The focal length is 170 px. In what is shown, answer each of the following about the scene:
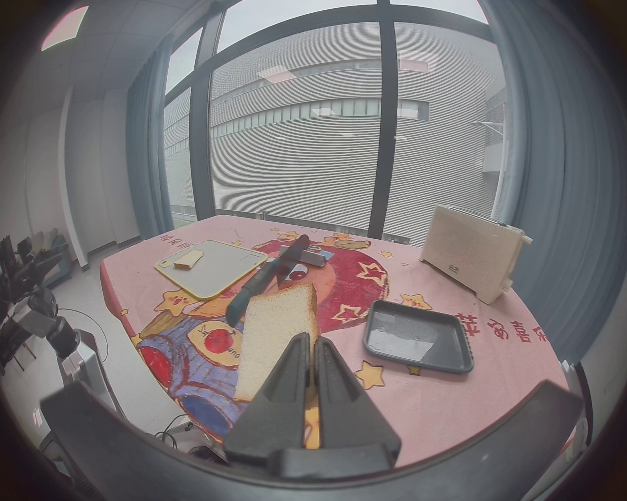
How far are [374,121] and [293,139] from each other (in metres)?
0.492

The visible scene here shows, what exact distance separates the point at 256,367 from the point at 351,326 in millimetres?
183

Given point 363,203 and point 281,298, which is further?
point 363,203

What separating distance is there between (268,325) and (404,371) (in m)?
0.183

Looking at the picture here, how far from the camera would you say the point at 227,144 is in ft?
3.773

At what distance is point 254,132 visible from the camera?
3.350 ft

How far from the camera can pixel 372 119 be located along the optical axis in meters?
0.732

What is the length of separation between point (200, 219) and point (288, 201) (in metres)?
0.888

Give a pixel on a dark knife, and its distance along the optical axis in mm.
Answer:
(264, 280), 236 mm

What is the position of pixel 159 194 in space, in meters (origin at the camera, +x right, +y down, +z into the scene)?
(-1.666, -0.609, 1.405)

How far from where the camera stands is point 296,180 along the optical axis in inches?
41.28

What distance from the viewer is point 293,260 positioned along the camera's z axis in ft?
1.150

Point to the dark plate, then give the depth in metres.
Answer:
(418, 336), 0.207 metres

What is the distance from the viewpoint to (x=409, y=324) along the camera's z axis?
228 mm

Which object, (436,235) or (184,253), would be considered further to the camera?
(184,253)

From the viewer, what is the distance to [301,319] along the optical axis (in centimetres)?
9.8

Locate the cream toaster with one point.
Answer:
(473, 252)

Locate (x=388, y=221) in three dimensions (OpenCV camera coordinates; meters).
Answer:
(0.409, -0.154, 0.860)

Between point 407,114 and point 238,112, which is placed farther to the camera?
point 238,112

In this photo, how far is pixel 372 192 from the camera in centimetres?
89.4
